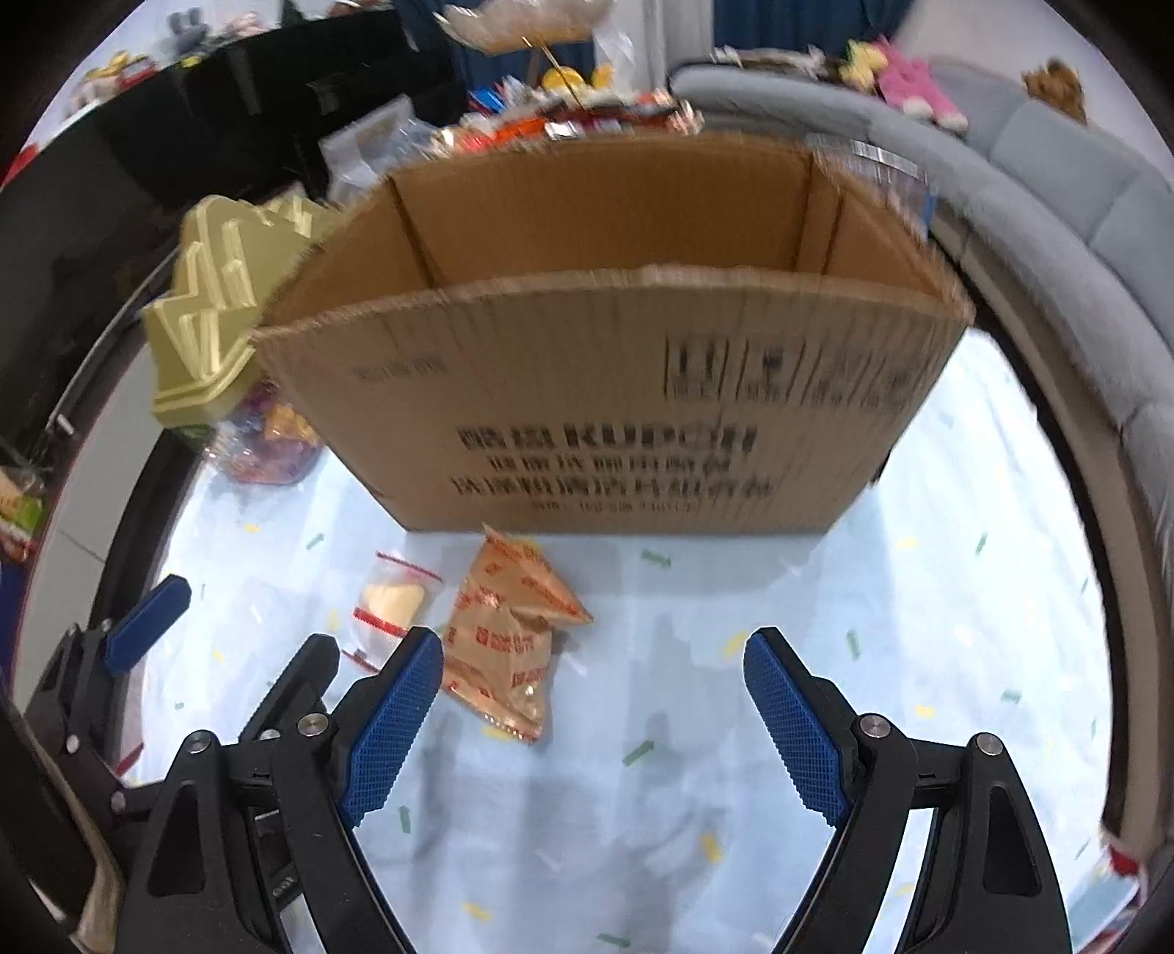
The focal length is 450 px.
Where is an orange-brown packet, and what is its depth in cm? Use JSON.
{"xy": [514, 632], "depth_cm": 17.2}
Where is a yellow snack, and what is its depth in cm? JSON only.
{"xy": [393, 602], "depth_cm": 21.1}
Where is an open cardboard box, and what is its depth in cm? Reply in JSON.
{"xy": [602, 382], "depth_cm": 12.7}
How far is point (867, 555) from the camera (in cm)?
20.8
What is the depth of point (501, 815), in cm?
16.6
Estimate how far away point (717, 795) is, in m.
0.163
